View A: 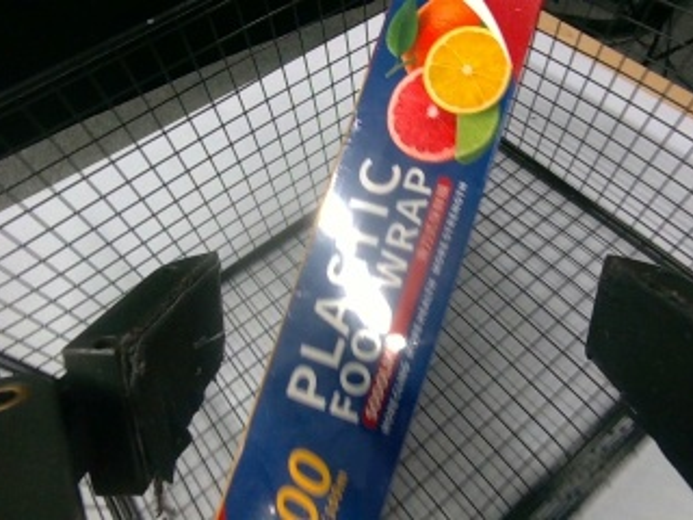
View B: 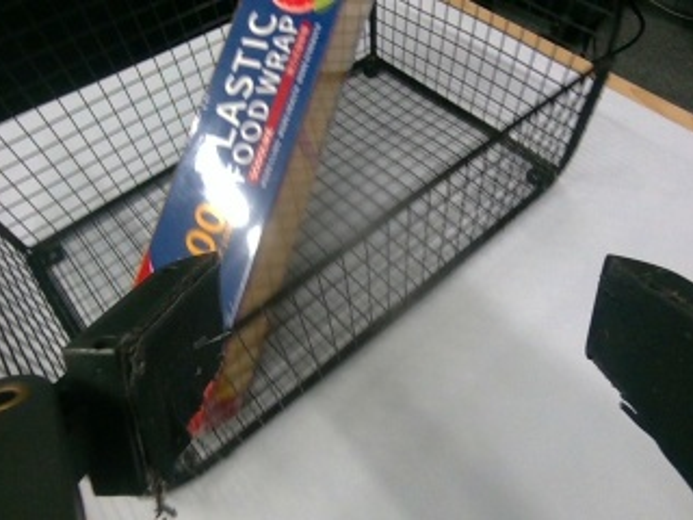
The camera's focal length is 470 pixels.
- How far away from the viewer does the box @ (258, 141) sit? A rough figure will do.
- 0.22 metres
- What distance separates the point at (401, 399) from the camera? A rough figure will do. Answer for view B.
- 0.26 metres
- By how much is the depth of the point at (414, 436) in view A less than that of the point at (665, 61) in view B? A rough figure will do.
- 1.02 metres
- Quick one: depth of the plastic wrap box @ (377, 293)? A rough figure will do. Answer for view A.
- 0.15 metres
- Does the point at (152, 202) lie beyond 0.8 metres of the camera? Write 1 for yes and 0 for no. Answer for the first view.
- 0
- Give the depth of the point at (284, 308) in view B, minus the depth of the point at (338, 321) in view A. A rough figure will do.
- 0.14 metres
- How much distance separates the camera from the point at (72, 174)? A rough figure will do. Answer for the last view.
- 0.37 metres
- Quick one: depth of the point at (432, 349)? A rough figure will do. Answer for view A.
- 0.15 metres
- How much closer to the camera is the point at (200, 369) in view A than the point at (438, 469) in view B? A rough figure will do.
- 0.16 metres
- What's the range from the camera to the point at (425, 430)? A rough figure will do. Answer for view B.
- 0.25 metres
